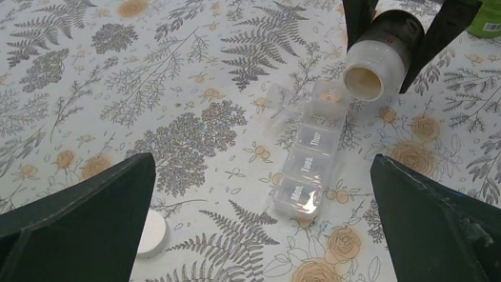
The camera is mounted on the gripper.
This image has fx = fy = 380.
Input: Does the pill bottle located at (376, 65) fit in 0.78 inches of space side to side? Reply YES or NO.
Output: NO
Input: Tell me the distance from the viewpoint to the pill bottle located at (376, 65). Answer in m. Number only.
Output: 0.287
